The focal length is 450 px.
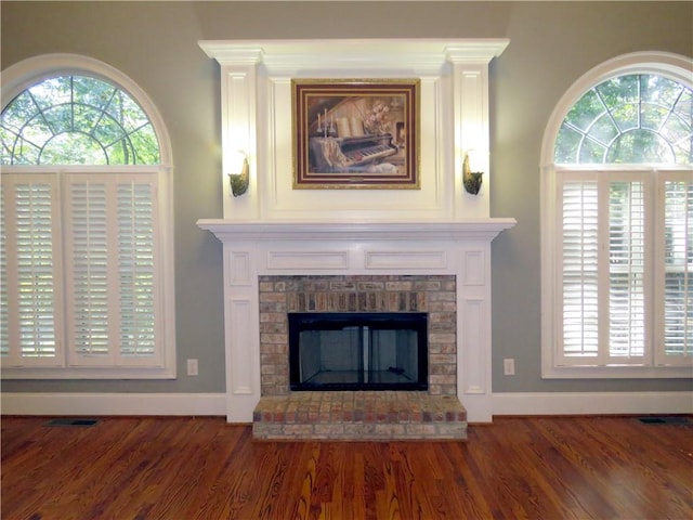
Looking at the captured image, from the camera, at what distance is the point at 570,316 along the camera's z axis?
3.34m

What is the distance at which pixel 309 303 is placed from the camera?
332cm

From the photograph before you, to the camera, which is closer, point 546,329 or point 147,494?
point 147,494

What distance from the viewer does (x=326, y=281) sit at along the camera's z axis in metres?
3.31

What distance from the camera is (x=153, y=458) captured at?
2.79 meters

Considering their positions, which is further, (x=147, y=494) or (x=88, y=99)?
(x=88, y=99)

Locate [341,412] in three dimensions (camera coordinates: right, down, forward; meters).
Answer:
(-0.03, 1.02, 3.04)

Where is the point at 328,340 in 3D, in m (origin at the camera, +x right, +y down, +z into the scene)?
(-0.14, 0.62, 3.48)

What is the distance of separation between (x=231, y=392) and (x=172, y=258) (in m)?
1.08

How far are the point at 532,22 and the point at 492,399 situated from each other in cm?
276

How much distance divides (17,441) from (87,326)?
84cm

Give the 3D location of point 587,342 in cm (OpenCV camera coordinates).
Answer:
(177, 61, 333)

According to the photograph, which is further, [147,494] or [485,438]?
[485,438]

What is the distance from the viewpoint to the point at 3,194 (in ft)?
10.9

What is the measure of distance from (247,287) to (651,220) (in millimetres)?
2992

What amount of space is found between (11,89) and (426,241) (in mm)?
3314

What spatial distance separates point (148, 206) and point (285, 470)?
2081 millimetres

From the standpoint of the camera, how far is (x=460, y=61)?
317 cm

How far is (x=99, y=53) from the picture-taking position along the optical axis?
333cm

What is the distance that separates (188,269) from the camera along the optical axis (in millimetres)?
3377

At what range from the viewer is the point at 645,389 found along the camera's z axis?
340 cm
